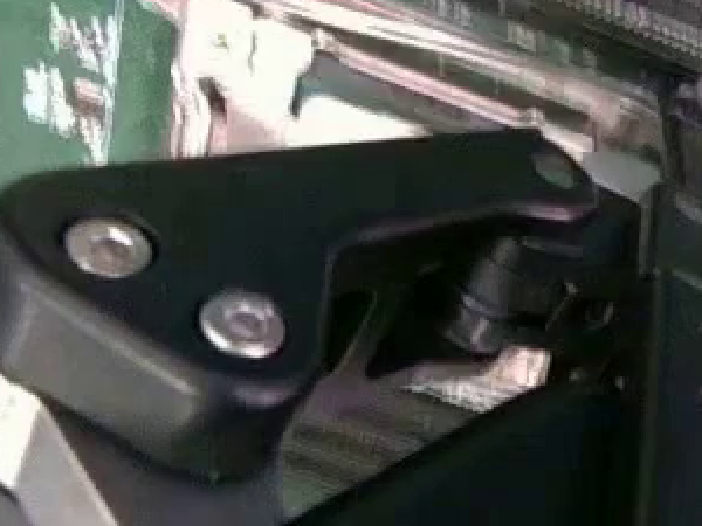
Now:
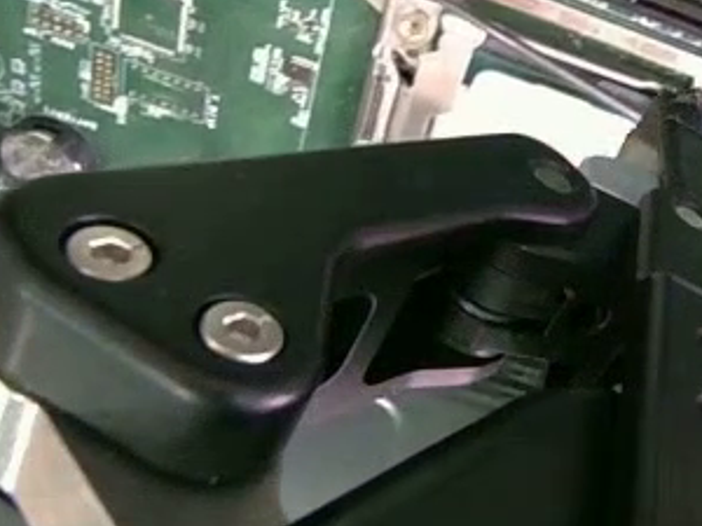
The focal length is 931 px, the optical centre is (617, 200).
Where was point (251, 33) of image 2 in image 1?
[19, 51]
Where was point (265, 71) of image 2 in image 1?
[43, 101]
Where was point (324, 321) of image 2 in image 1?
on the gripper
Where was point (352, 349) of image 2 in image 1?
on the gripper
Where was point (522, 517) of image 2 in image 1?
on the gripper
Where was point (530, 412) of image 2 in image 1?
on the gripper
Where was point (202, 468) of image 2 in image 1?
on the gripper
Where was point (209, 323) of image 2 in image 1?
on the gripper
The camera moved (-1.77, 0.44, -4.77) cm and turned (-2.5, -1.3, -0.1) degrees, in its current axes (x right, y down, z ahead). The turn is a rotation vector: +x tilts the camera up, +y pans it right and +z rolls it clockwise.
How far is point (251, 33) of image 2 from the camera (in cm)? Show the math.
Same point in image 1: (19, 51)
Lens distortion: too large to triangulate
Estimated depth ≈ 20.8 cm
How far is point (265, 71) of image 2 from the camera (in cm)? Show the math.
Same point in image 1: (43, 101)
Lens distortion: too large to triangulate
Estimated depth ≈ 21.3 cm
